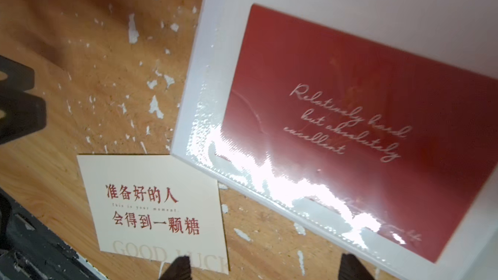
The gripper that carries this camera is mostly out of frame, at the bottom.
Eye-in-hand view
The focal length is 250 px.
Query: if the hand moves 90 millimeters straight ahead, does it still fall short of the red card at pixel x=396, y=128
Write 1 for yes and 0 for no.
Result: 0
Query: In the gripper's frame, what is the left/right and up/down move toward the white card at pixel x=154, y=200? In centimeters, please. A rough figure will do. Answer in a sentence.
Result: To center the white card at pixel x=154, y=200 on the tool axis, the gripper moves 10 centimeters left and 6 centimeters down.
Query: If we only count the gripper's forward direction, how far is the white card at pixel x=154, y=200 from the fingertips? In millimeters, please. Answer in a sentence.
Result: Along the gripper's pointing direction, the white card at pixel x=154, y=200 lies ahead of the fingertips by 105 millimeters.
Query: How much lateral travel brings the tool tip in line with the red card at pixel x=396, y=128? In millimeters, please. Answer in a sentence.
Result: The lateral shift required before the jaws line up with the red card at pixel x=396, y=128 is 70 millimeters right.
